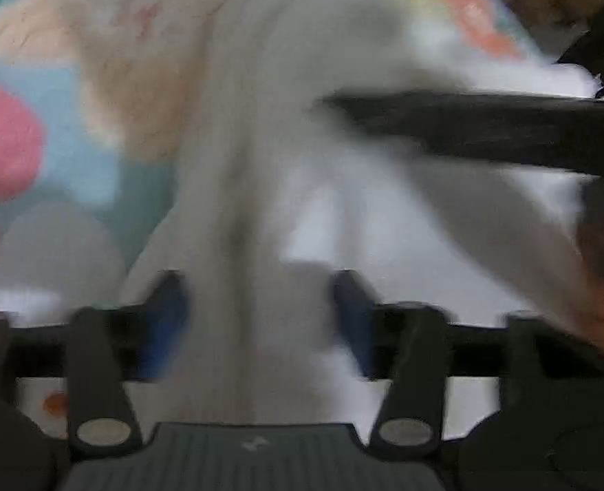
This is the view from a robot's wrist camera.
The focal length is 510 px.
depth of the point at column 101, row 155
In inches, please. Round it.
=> 8
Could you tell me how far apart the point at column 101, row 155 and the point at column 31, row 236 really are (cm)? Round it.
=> 5
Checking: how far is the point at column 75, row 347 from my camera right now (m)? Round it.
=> 0.08
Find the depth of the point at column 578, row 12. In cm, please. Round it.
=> 89
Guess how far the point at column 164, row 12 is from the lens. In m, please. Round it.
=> 0.25
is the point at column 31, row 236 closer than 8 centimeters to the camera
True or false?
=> false
